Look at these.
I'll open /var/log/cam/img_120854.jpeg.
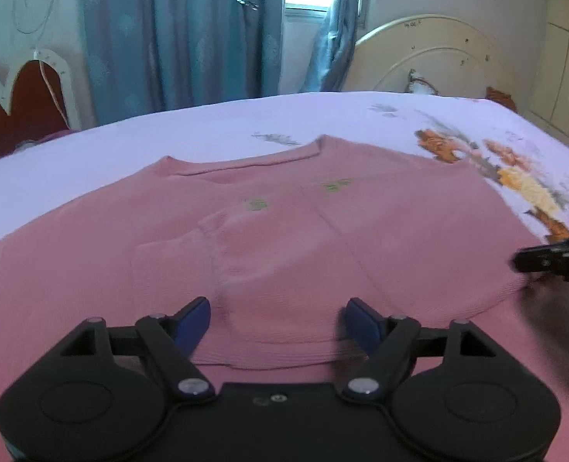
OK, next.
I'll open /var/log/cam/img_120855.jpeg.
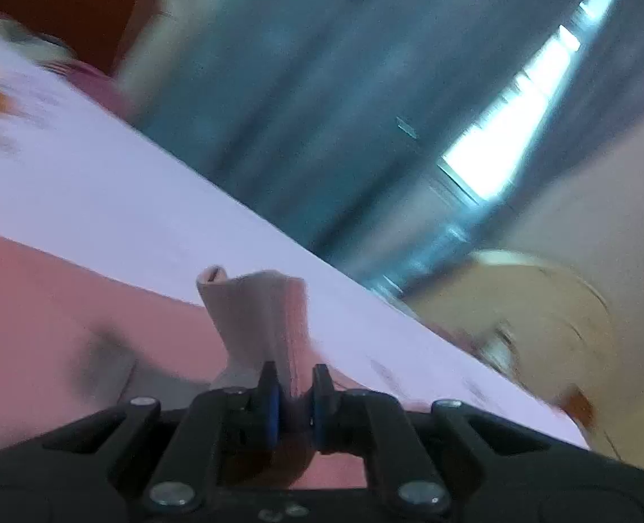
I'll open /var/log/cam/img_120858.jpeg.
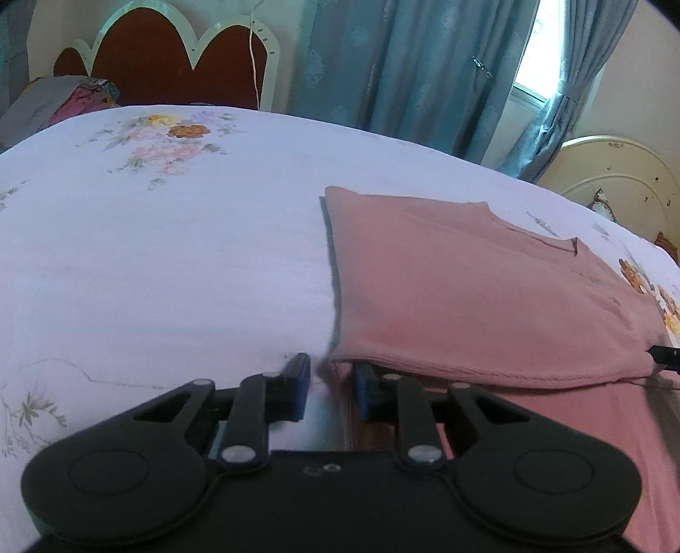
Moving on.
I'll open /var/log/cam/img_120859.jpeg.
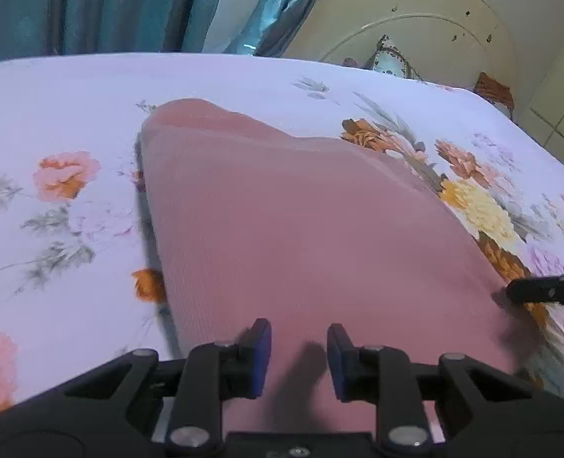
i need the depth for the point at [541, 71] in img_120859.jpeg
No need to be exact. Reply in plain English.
Maybe 202 cm.
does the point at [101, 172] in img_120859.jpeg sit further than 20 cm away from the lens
Yes
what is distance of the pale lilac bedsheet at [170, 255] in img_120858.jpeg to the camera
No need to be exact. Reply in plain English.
Maybe 19 cm.
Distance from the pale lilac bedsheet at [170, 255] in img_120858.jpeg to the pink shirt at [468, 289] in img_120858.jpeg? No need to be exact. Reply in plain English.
approx 21 cm
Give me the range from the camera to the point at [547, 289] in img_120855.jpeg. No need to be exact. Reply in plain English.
Depth: 171 cm.
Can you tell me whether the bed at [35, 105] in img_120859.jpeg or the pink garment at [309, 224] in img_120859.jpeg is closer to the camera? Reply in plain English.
The pink garment is the nearer one.
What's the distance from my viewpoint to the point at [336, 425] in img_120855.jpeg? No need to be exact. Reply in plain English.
About 10 cm.
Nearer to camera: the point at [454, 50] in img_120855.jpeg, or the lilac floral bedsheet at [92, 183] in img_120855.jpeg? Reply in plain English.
It looks like the lilac floral bedsheet at [92, 183] in img_120855.jpeg is nearer.
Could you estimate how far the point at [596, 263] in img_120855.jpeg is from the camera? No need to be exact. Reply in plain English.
Close to 170 cm.
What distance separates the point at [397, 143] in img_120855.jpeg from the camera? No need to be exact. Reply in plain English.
It's 132 cm away.
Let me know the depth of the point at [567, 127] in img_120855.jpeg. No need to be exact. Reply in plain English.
I'd say 131 cm.
